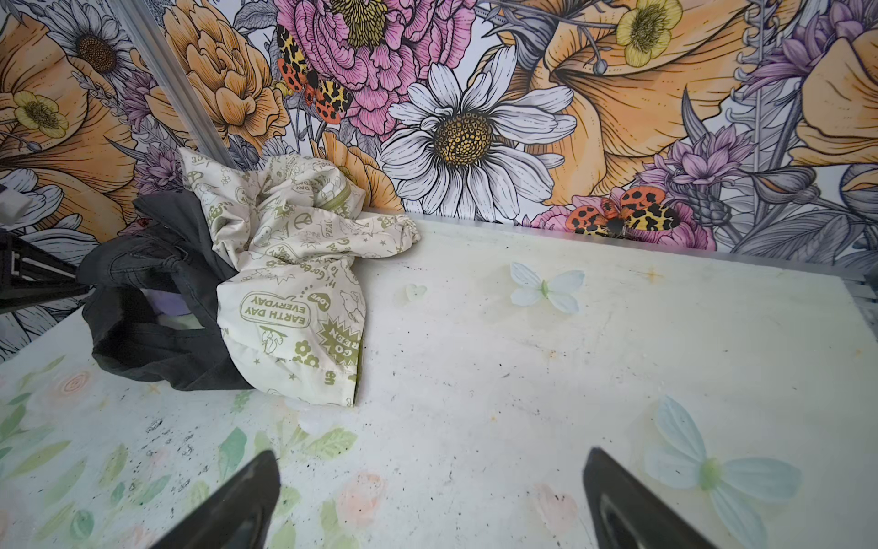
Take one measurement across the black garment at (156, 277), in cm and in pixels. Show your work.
Actual span ~ 28.1 cm
Edges: (145, 195), (172, 387)
Span in the image = sqrt((172 - 145)**2 + (387 - 195)**2) = 194 px
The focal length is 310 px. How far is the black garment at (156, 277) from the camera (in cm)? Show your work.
Distance = focal length * actual span / span in the image = 310 * 28.1 / 194 = 44.9 cm
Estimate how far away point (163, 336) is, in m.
0.42
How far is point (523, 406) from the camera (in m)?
0.33
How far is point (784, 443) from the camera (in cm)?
27.5
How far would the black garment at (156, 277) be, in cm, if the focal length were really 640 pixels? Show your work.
Distance = focal length * actual span / span in the image = 640 * 28.1 / 194 = 92.7 cm
